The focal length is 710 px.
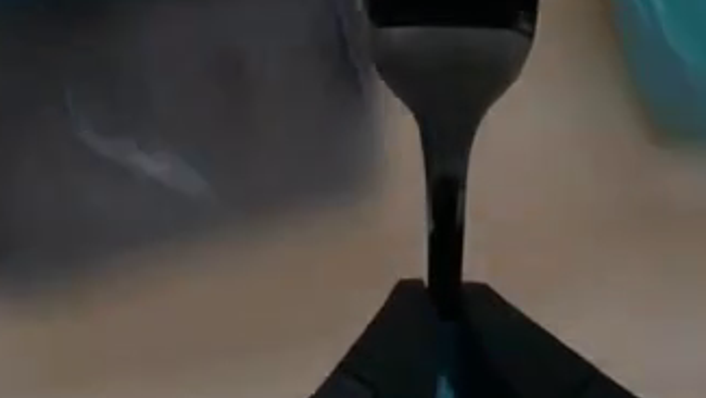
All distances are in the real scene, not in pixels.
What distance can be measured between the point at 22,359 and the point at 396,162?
0.171m

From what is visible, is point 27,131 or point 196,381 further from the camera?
point 27,131

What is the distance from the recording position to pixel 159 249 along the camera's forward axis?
29.2 cm

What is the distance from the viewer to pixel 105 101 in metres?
0.312

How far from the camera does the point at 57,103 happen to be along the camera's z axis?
315mm

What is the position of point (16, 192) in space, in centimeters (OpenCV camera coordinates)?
(-14.4, -0.3, 30.8)

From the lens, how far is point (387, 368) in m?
0.074

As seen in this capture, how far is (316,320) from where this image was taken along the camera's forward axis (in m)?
0.275

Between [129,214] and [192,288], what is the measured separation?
0.043 metres

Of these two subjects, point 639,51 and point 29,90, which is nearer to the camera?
point 639,51

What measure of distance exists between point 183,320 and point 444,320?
21.0 centimetres

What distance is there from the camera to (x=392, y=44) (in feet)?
0.324

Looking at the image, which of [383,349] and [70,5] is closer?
[383,349]

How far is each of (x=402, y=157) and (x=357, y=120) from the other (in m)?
0.025

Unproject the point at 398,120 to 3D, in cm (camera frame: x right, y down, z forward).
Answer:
(1.9, -3.2, 29.0)

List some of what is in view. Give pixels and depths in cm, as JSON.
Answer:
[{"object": "blue-handled fork", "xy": [446, 9], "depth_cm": 9.7}]

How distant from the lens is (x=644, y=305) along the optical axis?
25.5 centimetres

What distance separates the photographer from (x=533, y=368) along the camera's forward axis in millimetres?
75
